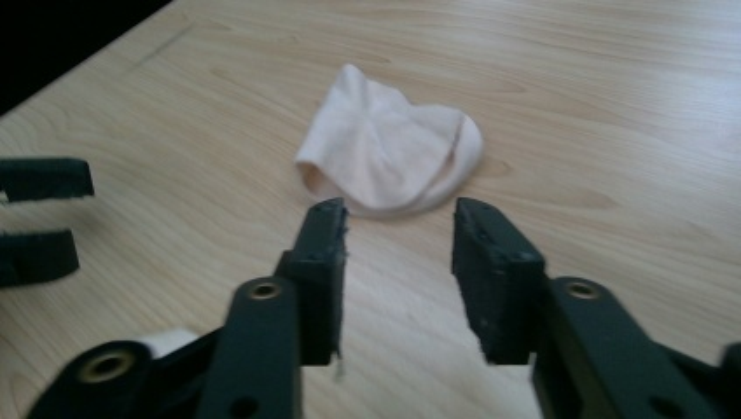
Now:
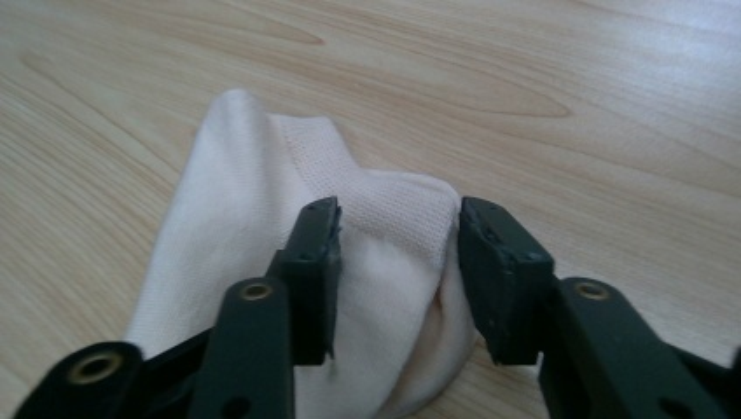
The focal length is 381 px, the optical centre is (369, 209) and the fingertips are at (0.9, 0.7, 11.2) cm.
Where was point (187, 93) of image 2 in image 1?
[312, 85]
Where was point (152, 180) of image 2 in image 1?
[292, 124]
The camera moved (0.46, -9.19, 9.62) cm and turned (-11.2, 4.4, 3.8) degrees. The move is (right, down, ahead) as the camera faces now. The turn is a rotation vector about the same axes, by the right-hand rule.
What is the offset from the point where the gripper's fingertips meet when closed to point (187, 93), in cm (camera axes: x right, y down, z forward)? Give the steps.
In image 1: (312, 85)
Lens distortion: small
With the camera's turn undone = (312, 85) rotated by (11.2, -4.4, -3.8) degrees = (263, -1)
Shift in y = -1 - 93 = -94 px
Pixels from centre = -1 - 209 = -210 px
Depth = (focal length * move down - pixels from centre * move ahead) / shift = (381 * (-9.19) - (-210) * 9.62) / (-94) = (-3501.39 - (-2020.2)) / (-94) = -1481.19 / (-94) = 15.8 cm
Right of the camera = (x - centre x) * depth / focal length = (187 - 369) * 15.8 / 381 = -7.5 cm
Down from the camera = (y - centre y) * depth / focal length = (93 - 209) * 15.8 / 381 = -4.8 cm
Offset = (right, down, depth) - fingertips = (-7.5, -4.8, 15.8) - (0.9, 0.7, 11.2) = (-8.4, -5.5, 4.6) cm
Between the fingers? no
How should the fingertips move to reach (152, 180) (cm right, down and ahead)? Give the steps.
In image 1: (292, 124)
Lens distortion: small
With the camera's turn undone = (292, 124) rotated by (11.2, -4.4, -3.8) degrees = (246, 45)
Shift in y = 45 - 180 = -135 px
Pixels from centre = 45 - 209 = -164 px
Depth = (focal length * move down - pixels from centre * move ahead) / shift = (381 * (-9.19) - (-164) * 9.62) / (-135) = (-3501.39 - (-1577.68)) / (-135) = -1923.71 / (-135) = 14.2 cm
Right of the camera = (x - centre x) * depth / focal length = (152 - 369) * 14.2 / 381 = -8.1 cm
Down from the camera = (y - centre y) * depth / focal length = (180 - 209) * 14.2 / 381 = -1.1 cm
Offset = (right, down, depth) - fingertips = (-8.1, -1.1, 14.2) - (0.9, 0.7, 11.2) = (-9.0, -1.8, 3.0) cm
Between the fingers? no
